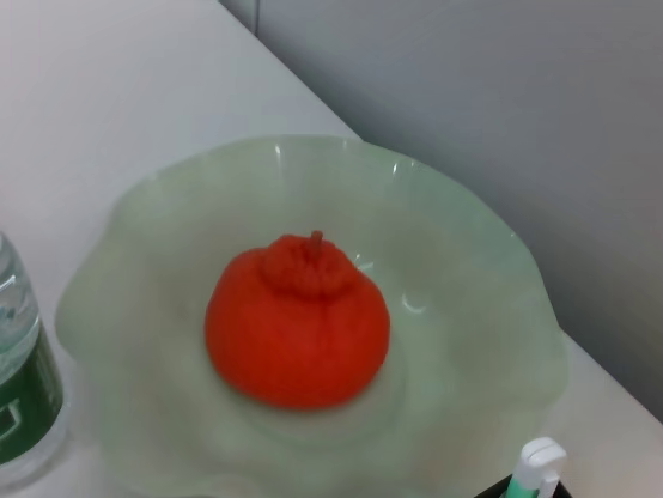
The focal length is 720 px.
width of the orange at (298, 323)? Reply in plain English. The width of the orange at (298, 323) is 8.4 cm.
What's the depth to the pale-green fruit plate at (479, 275)? Reply in plain English. The pale-green fruit plate at (479, 275) appears at a camera distance of 37.3 cm.
Would you say the bottle at (18, 382) or the orange at (298, 323) is farther from the camera? Reply in plain English. Out of the bottle at (18, 382) and the orange at (298, 323), the one further from the camera is the orange.
